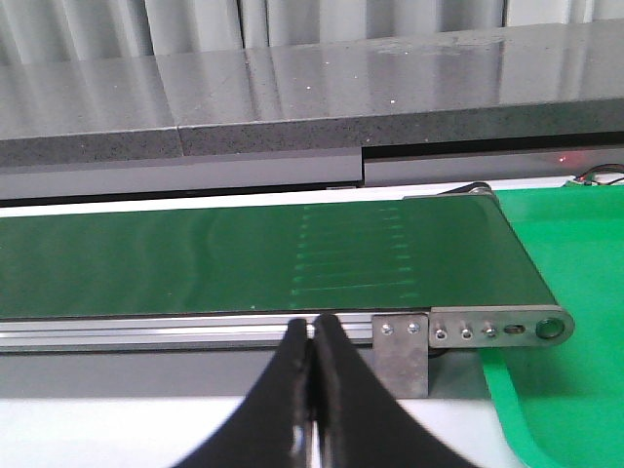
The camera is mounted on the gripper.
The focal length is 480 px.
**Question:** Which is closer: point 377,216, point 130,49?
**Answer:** Point 377,216.

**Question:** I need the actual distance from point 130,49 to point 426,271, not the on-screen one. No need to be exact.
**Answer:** 42 inches.

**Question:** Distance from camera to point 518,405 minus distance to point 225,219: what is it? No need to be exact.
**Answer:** -6 inches.

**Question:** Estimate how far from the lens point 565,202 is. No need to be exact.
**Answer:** 19 inches.

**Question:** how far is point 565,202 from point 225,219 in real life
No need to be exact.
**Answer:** 13 inches.

